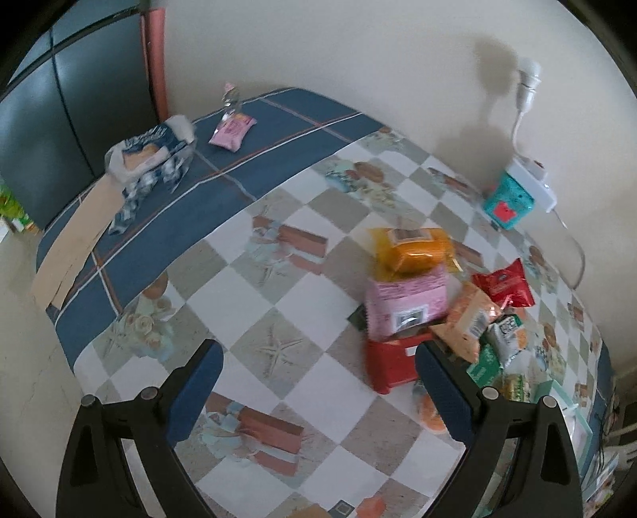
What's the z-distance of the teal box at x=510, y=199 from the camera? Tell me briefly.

That's 315 mm.

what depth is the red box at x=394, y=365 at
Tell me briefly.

Estimated at 197 mm.

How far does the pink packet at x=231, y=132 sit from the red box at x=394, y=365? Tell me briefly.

I get 380 mm.

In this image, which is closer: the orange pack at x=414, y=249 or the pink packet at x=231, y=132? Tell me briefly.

the orange pack

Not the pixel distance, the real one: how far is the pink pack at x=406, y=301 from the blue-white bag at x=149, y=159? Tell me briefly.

It's about 376 mm.

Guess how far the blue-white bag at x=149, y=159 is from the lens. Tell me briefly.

The camera is 262 mm from the blue-white bag at x=149, y=159.

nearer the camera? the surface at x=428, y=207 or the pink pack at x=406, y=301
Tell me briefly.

Looks like the pink pack at x=406, y=301.

